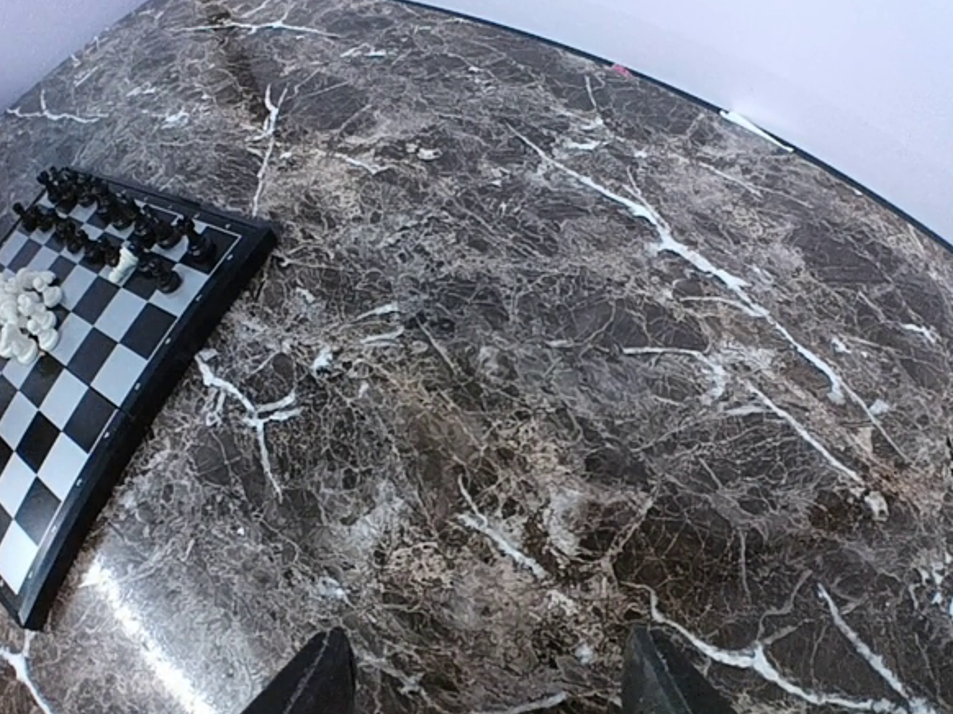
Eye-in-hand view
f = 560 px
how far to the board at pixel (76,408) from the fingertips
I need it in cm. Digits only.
30.4
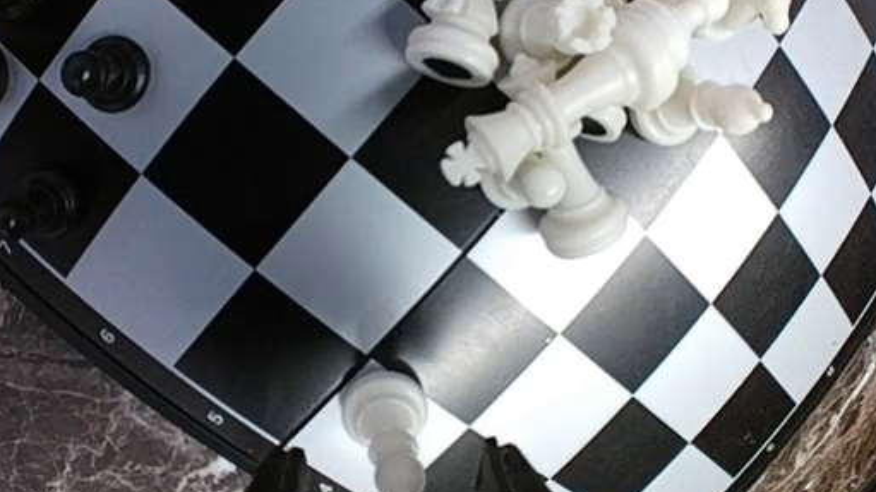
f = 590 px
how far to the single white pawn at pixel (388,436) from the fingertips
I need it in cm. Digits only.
1.4
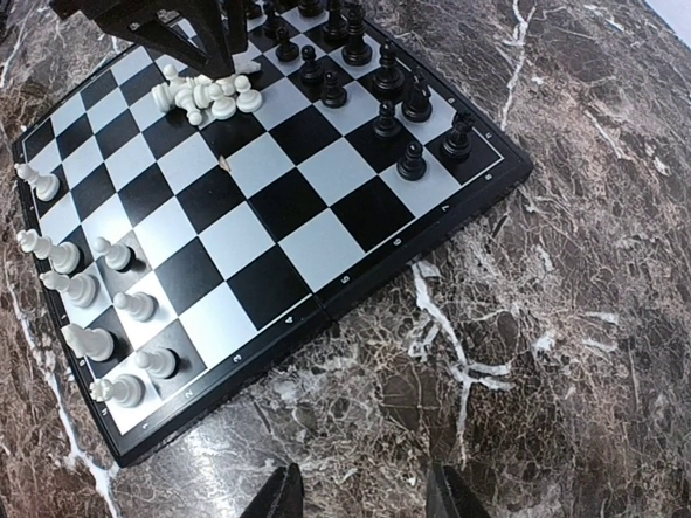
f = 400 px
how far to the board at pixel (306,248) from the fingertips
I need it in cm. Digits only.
12.8
